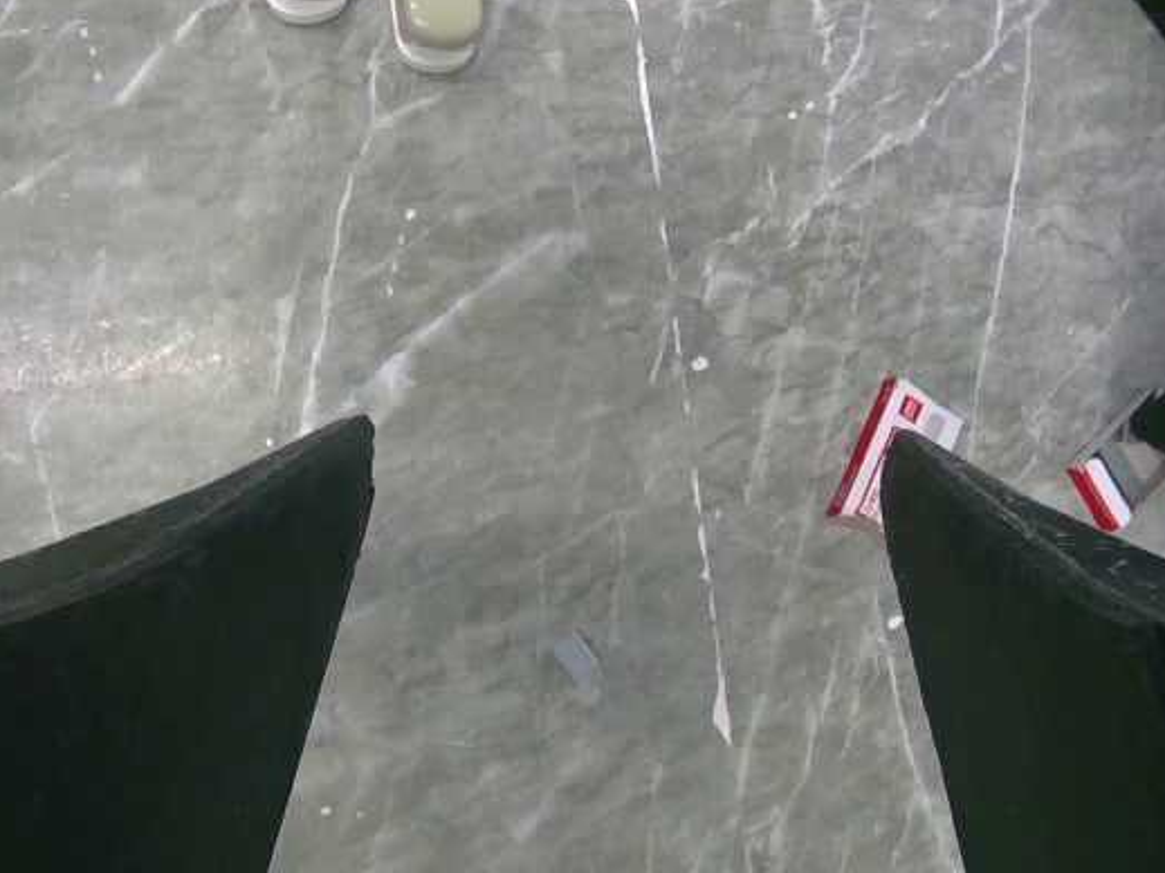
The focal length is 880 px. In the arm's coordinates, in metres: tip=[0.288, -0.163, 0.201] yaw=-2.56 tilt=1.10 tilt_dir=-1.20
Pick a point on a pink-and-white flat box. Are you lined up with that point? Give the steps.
Pink-and-white flat box: at (907, 414)
Going straight down, the gripper lands at: (452, 469)
Gap right in the image ≈ 0.191 m
Gap up in the image ≈ 0.026 m
Image right, in the arm's axes = (cos(yaw), sin(yaw)) = (cos(-2.56), sin(-2.56)) = (-0.836, -0.549)
Image up, in the arm's axes = (-sin(yaw), cos(yaw)) = (0.549, -0.836)
Move = gap right * image right + gap up * image up = 0.191 * (-0.836, -0.549) + 0.026 * (0.549, -0.836) = (-0.145, -0.127) m
Goal = tip + move = (0.288, -0.163) + (-0.145, -0.127) = (0.143, -0.290) m
Length of the move = sqrt((-0.145)^2 + (-0.127)^2) = 0.193 m
Lined up (within 0.02 m)? 0.193 >= 0.02, so no
